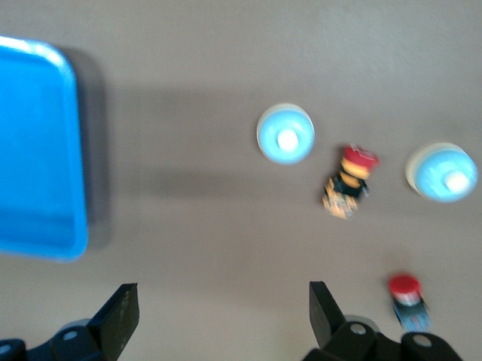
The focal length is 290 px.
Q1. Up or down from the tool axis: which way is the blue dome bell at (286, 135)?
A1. up

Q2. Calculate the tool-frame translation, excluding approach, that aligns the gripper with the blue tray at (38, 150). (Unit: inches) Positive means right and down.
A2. (-9.6, -3.0)

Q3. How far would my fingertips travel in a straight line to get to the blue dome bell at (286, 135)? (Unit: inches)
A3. 7.0

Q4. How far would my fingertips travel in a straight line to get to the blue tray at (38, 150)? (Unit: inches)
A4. 13.0

